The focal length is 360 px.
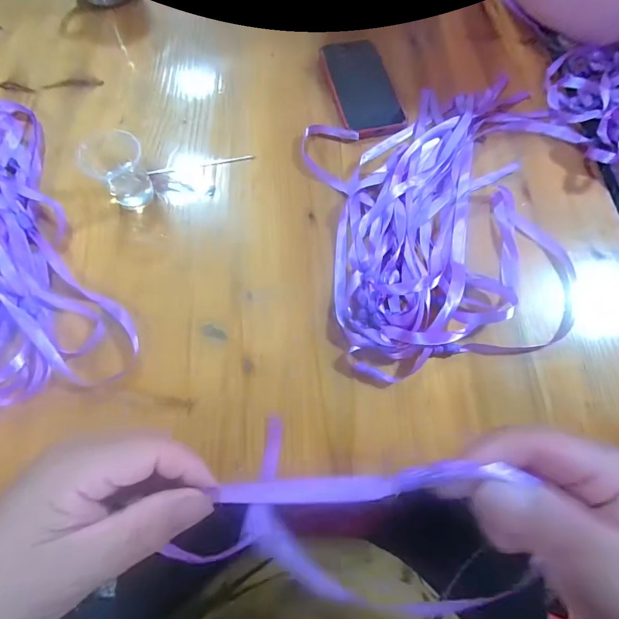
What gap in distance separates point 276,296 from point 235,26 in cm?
36.3

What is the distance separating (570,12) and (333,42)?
1.639ft

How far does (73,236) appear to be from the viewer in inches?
12.67

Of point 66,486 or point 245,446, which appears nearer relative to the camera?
point 66,486

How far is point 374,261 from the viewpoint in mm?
311

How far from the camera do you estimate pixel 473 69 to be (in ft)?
1.400

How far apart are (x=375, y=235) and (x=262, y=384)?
0.546 feet

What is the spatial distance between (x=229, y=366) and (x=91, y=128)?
0.953ft

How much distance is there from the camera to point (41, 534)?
0.459ft

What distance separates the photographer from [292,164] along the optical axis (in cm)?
36.1

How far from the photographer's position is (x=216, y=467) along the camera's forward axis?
25.8 centimetres

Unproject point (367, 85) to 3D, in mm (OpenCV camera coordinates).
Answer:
(65, -252, 402)

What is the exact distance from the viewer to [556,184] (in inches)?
14.39

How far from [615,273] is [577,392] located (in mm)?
123

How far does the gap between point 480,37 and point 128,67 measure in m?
0.433

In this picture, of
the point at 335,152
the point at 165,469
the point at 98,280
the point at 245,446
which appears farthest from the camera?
the point at 335,152

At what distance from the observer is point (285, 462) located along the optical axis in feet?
0.850

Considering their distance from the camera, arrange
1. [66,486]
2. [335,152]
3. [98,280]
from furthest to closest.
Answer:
1. [335,152]
2. [98,280]
3. [66,486]

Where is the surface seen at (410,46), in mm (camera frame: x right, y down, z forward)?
(122, -319, 432)

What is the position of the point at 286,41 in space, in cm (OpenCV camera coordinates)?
(-2.7, -32.1, 42.6)

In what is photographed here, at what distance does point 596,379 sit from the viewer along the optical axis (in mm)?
292

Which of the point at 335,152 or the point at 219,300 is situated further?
the point at 335,152

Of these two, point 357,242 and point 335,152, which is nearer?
point 357,242
